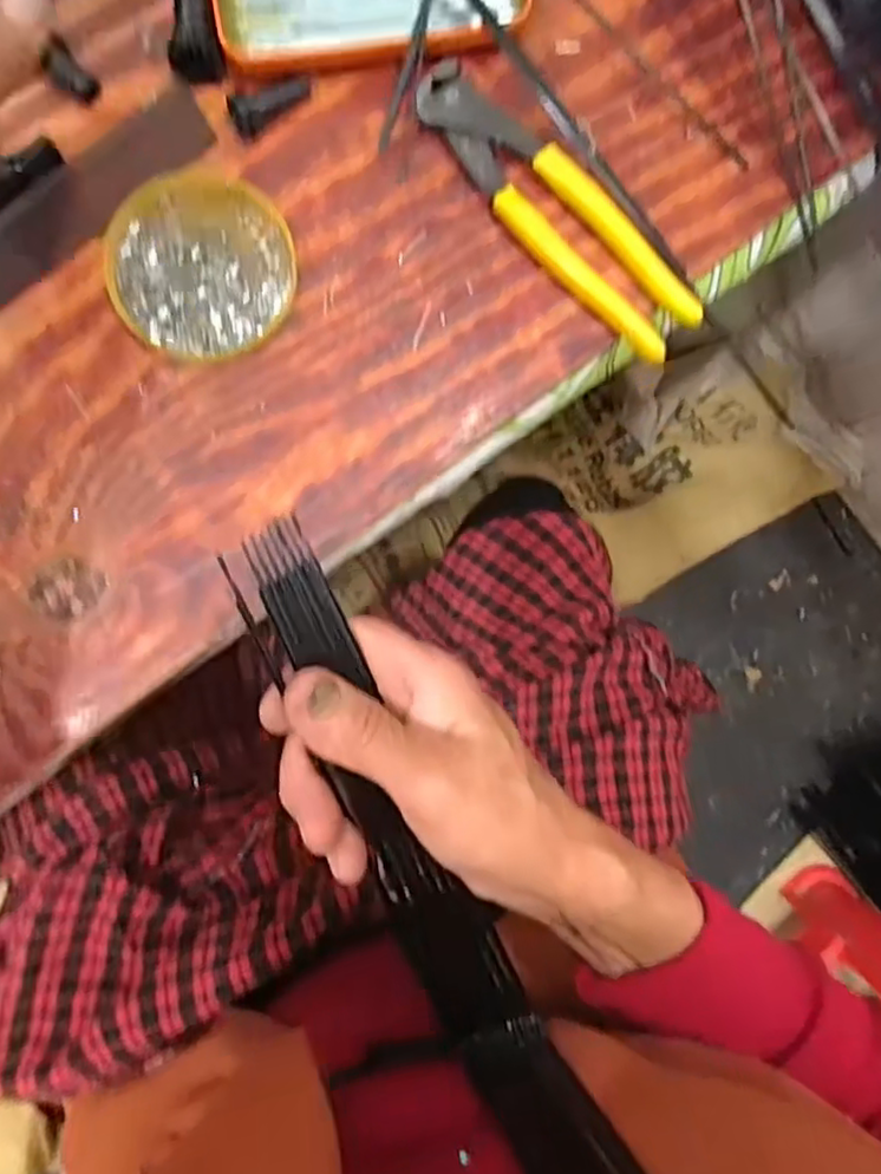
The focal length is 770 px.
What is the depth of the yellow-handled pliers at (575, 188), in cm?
35.8
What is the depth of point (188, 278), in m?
0.346
